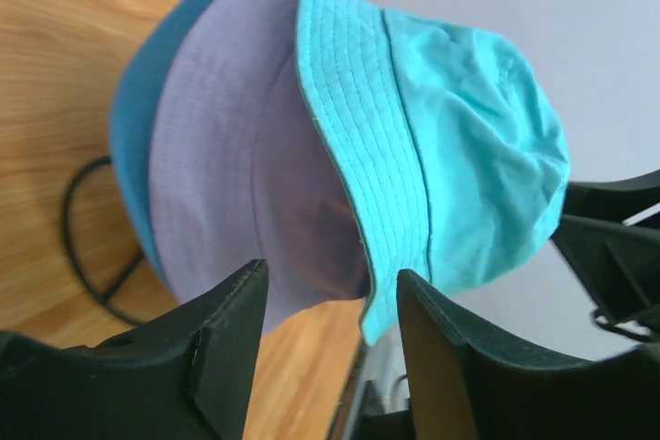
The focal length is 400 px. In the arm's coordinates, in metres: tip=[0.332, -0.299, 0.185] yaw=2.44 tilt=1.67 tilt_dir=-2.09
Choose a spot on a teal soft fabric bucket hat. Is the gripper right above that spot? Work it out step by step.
Teal soft fabric bucket hat: pixel (438, 123)
Going straight down, the gripper lands at: (31, 387)
Offset right in the image ≈ 0.002 m
Offset up in the image ≈ 0.079 m
Image right, in the arm's axes = (cos(yaw), sin(yaw)) = (cos(2.44), sin(2.44)) = (-0.764, 0.645)
Image up, in the arm's axes = (-sin(yaw), cos(yaw)) = (-0.645, -0.764)
Move = offset right * image right + offset up * image up = 0.002 * (-0.764, 0.645) + 0.079 * (-0.645, -0.764) = (-0.052, -0.059) m
Target = tip + move = (0.332, -0.299) + (-0.052, -0.059) = (0.280, -0.358) m
Length of the move = sqrt((-0.052)^2 + (-0.059)^2) = 0.079 m
Lined up (within 0.02 m)? 0.079 >= 0.02, so no
